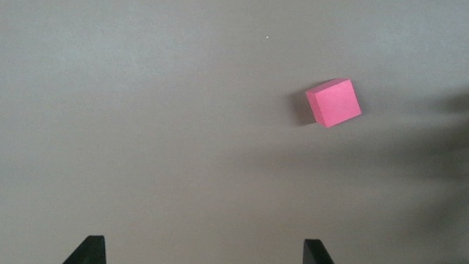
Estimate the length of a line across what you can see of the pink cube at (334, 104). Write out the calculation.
True size: about 6.6 cm
Edge pixels: (326, 83), (341, 122)
Size in pixels = sqrt((341 - 326)^2 + (122 - 83)^2) = 42 px
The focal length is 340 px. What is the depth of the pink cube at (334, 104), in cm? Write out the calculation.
Depth = focal length * true size / size in pixels = 340 * 6.6 / 42 = 53.4 cm
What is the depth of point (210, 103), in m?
0.59
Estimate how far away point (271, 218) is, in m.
0.63
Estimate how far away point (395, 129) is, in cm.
59.9
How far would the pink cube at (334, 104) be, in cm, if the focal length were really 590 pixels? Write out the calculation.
Depth = focal length * true size / size in pixels = 590 * 6.6 / 42 = 92.7 cm
